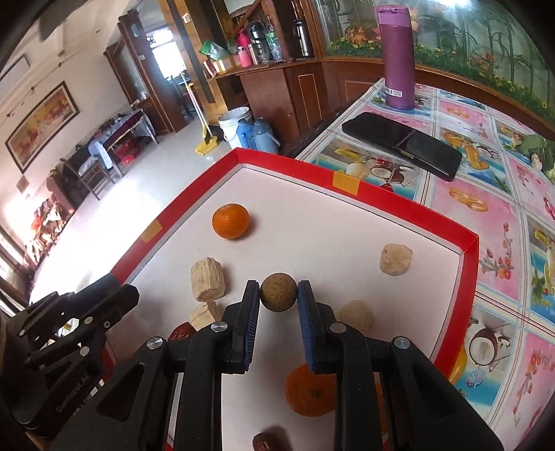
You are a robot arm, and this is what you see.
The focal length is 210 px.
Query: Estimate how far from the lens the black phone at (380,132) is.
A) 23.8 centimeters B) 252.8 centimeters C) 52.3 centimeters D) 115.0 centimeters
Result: A) 23.8 centimeters
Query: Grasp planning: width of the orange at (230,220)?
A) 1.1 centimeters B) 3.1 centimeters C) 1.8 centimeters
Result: B) 3.1 centimeters
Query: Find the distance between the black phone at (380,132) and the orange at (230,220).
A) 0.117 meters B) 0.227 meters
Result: B) 0.227 meters
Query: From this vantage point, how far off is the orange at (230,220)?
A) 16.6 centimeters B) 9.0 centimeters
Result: A) 16.6 centimeters
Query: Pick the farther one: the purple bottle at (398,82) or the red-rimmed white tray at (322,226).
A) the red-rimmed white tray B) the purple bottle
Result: B) the purple bottle
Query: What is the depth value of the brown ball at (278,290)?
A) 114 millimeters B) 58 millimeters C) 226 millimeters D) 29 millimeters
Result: A) 114 millimeters
